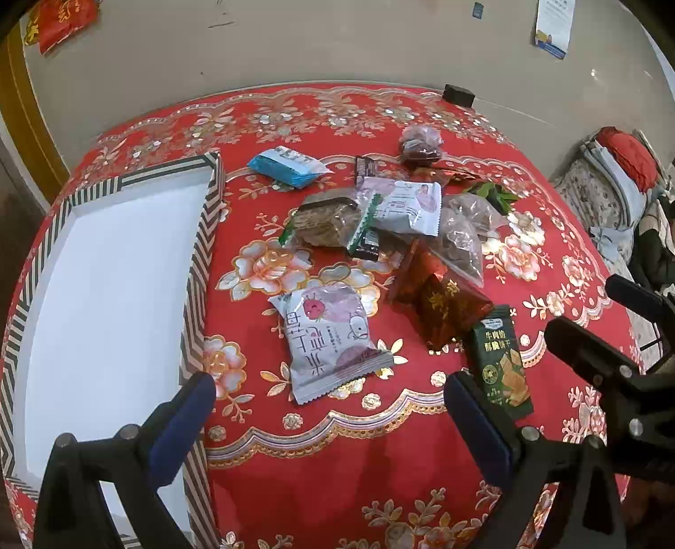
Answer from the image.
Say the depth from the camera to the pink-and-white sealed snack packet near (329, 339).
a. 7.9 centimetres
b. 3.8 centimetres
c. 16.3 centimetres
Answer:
c
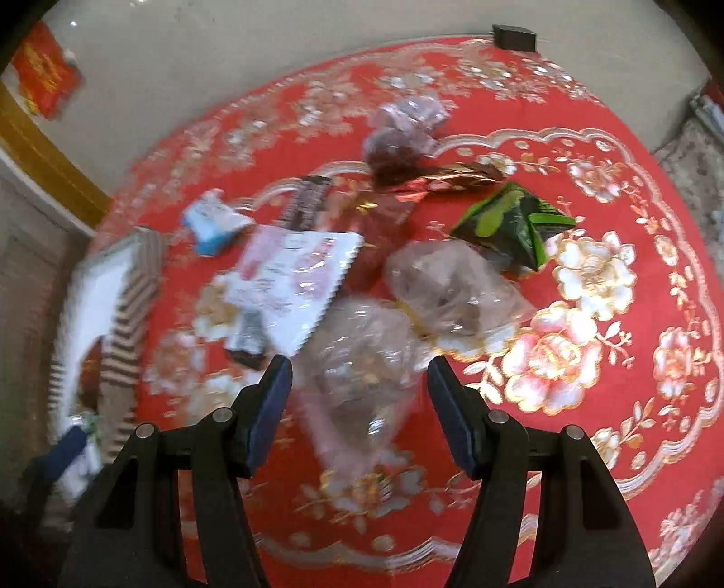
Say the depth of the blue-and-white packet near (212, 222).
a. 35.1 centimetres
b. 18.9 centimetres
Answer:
b
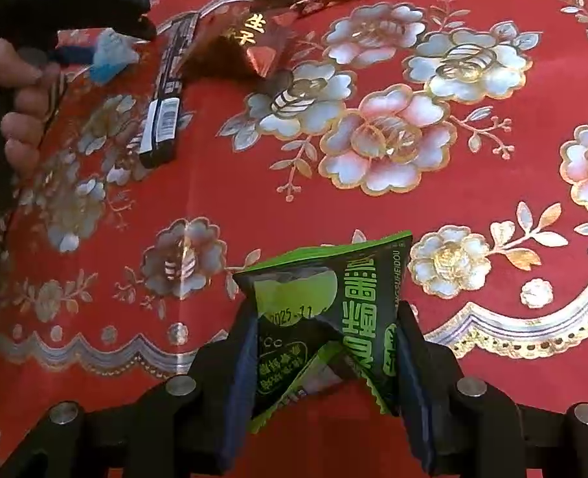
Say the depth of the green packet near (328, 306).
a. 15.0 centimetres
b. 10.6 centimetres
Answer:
b
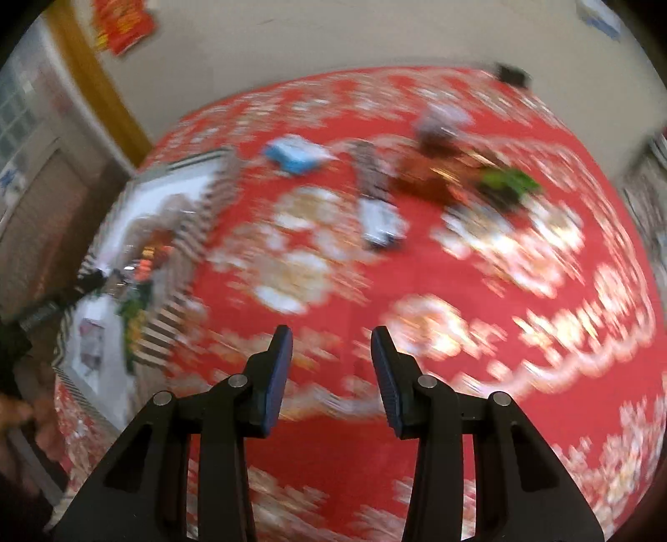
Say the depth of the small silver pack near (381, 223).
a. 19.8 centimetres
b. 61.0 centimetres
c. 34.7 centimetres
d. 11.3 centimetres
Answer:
a
